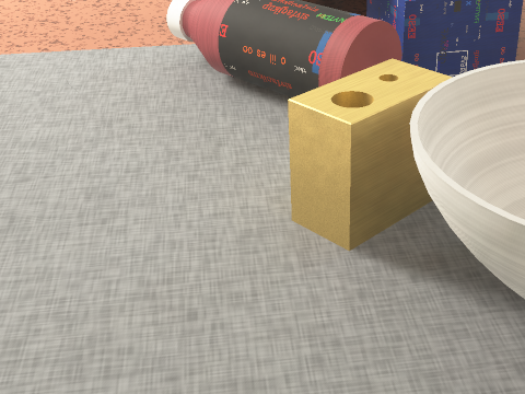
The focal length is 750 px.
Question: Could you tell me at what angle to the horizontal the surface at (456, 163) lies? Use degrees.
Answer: About 54°

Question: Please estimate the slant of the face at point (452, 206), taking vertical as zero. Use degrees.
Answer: About 17°

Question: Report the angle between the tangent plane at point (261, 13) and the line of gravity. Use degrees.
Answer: About 56°

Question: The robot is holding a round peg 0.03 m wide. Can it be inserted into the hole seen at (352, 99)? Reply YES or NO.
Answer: NO

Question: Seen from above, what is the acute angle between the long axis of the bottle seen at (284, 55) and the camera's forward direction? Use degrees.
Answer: About 43°

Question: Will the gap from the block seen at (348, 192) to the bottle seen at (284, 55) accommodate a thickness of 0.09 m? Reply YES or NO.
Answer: NO

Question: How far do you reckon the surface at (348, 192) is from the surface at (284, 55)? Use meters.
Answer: About 0.14 m

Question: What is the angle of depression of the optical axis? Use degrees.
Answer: About 30°

